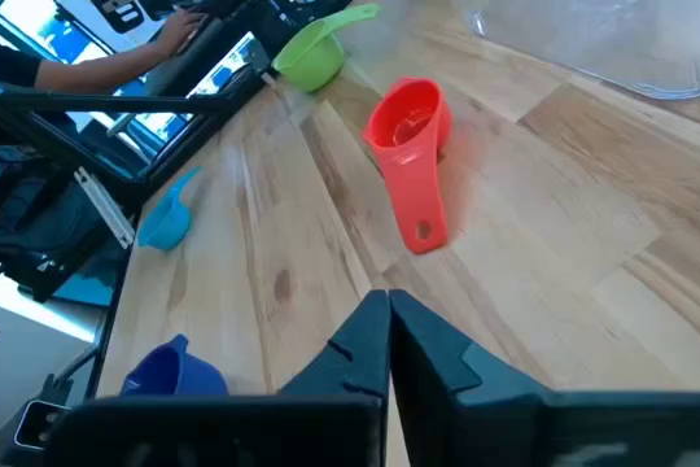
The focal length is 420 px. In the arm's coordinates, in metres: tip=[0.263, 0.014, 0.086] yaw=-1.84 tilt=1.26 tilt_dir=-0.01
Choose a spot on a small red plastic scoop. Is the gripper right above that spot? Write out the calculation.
Small red plastic scoop: at (399, 131)
Where the gripper would land: (536, 427)
Gap right in the image ≈ -0.026 m
Gap up in the image ≈ 0.218 m
Image right, in the arm's axes = (cos(yaw), sin(yaw)) = (cos(-1.84), sin(-1.84)) = (-0.266, -0.964)
Image up, in the arm's axes = (-sin(yaw), cos(yaw)) = (0.964, -0.266)
Move = gap right * image right + gap up * image up = -0.026 * (-0.266, -0.964) + 0.218 * (0.964, -0.266) = (0.217, -0.033) m
New position = tip + move = (0.263, 0.014) + (0.217, -0.033) = (0.480, -0.019) m
Length of the move = sqrt(0.217^2 + (-0.033)^2) = 0.219 m
Lined up (within 0.02 m)? 0.219 >= 0.02, so no
